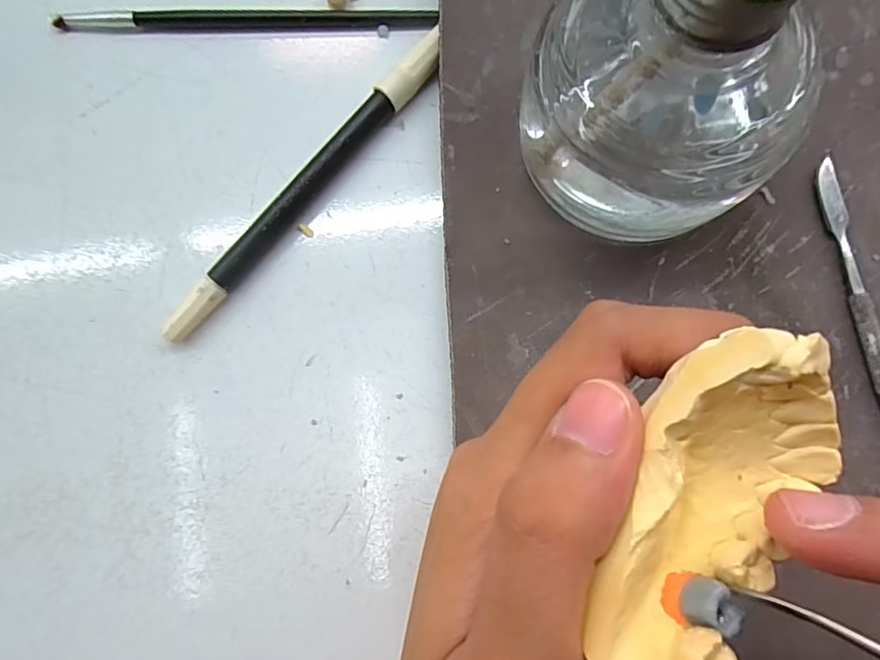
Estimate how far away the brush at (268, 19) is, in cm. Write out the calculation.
Opposite edges: (51, 19), (438, 19)
True span across the line of sight ≈ 14.0 cm
Apparent span = 438 - 51 = 387 px
Focal length ≈ 510 px
Depth = focal length × true span / apparent span = 510 × 14.0 / 387 = 18.4 cm
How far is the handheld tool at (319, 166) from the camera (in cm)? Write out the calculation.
Opposite edges: (439, 44), (165, 339)
True span across the line of sight ≈ 13.6 cm
Apparent span = √((439 - 165)² + (339 - 44)²) = 403 px
Depth = focal length × true span / apparent span = 510 × 13.6 / 403 = 17.2 cm
